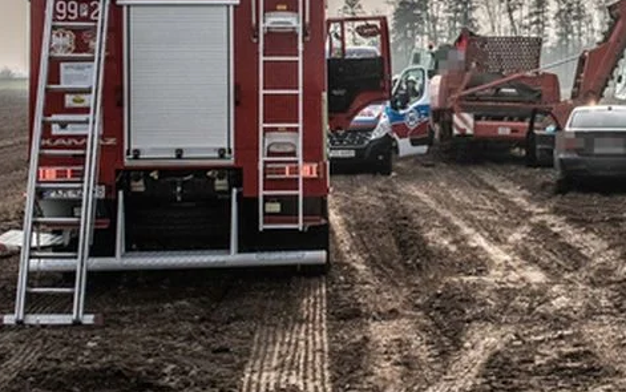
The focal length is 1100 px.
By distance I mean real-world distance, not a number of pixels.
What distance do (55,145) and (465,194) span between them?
30.2ft

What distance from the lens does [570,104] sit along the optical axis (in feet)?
75.8

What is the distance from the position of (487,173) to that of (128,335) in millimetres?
14238

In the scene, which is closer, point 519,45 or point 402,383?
point 402,383

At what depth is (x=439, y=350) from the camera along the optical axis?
290 inches

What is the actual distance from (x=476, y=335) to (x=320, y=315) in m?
1.37

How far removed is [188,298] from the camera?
30.6ft

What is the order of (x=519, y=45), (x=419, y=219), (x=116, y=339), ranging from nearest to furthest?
(x=116, y=339) → (x=419, y=219) → (x=519, y=45)

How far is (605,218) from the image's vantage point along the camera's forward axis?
14.0 metres

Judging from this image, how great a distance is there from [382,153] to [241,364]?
13.7 metres

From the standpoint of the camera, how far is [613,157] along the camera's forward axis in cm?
1653

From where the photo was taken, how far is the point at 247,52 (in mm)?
9746

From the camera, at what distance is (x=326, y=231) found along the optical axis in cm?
1014

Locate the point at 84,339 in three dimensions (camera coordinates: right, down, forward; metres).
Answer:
(-1.60, 1.00, 7.71)

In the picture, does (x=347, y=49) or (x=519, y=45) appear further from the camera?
(x=519, y=45)

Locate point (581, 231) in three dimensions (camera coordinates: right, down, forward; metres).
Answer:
(3.19, 0.43, 12.98)

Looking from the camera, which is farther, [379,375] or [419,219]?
[419,219]

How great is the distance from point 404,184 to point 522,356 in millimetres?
12130

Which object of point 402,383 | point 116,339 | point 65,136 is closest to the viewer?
point 402,383

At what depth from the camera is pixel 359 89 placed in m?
11.8

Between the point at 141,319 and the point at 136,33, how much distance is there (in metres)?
2.63

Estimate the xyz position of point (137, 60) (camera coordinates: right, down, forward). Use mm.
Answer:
(-1535, -1187, 9604)

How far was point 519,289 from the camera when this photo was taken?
952 cm
